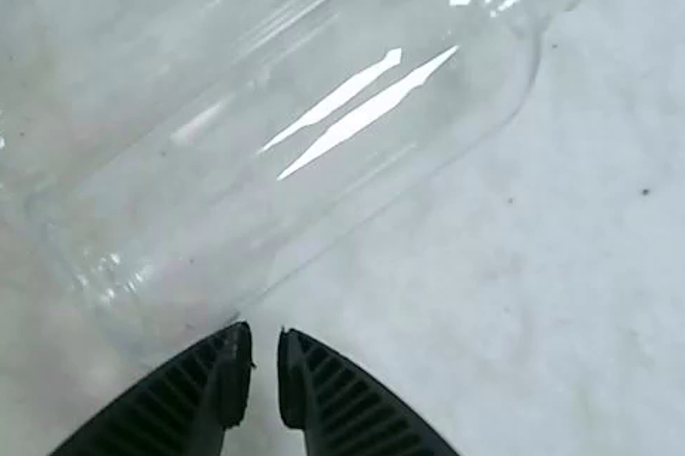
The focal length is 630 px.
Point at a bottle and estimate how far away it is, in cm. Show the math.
Pixel: (406, 55)
Edge pixels: (273, 35), (390, 191)
Size in pixels = √((390 − 273)² + (191 − 35)²) = 195 px
Real size ≈ 4.6 cm
Distance = focal length × real size / size in pixels = 630 × 4.6 / 195 = 14.9 cm
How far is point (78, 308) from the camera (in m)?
0.149
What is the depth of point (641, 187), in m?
0.144
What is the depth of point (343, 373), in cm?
12.0
